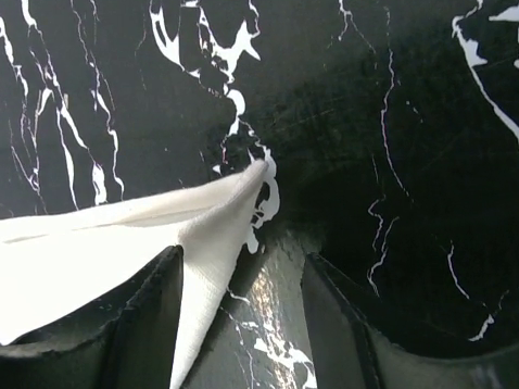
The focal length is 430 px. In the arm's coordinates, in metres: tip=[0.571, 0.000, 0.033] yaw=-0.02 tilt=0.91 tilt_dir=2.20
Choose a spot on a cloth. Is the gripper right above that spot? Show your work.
Cloth: at (5, 277)
Where the gripper would land: (267, 247)
Error right in the picture ≈ -0.244 m
Error up in the picture ≈ -0.068 m
Picture right, in the arm's axes = (cos(yaw), sin(yaw)) = (cos(-0.02), sin(-0.02)) = (1.000, -0.020)
Picture up, in the arm's axes = (-sin(yaw), cos(yaw)) = (0.020, 1.000)
Move = error right × picture right + error up × picture up = -0.244 × (1.000, -0.020) + (-0.068) × (0.020, 1.000) = (-0.245, -0.063) m
Target = tip + move = (0.571, 0.000) + (-0.245, -0.063) = (0.326, -0.063) m
Distance to move = √((-0.245)² + (-0.063)²) = 0.253 m
Lined up (within 0.02 m)? 0.253 ≥ 0.02, so no
